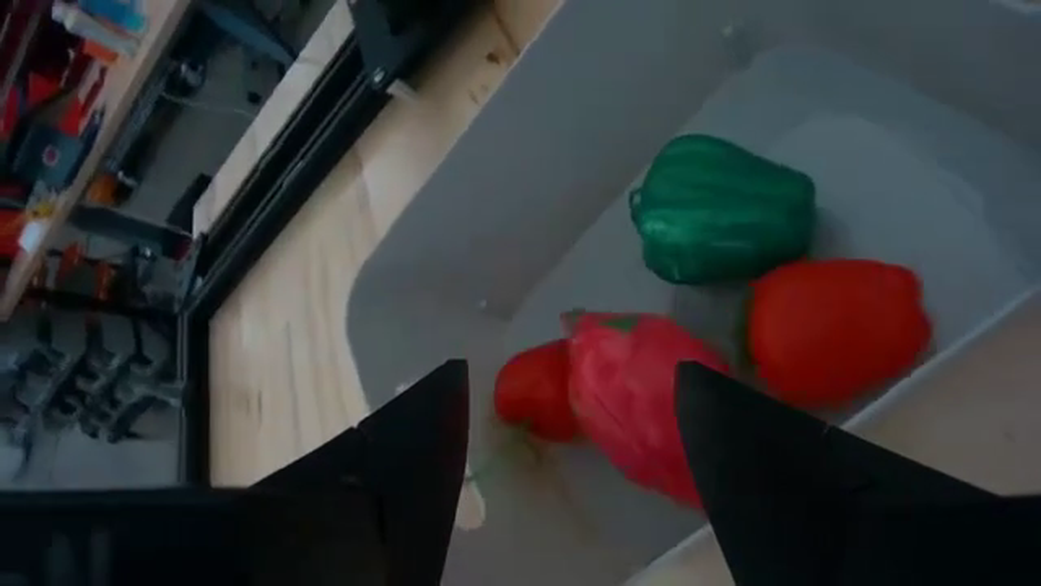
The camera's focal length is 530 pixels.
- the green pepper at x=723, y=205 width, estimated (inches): 2.3
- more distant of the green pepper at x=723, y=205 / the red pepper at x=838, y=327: green pepper
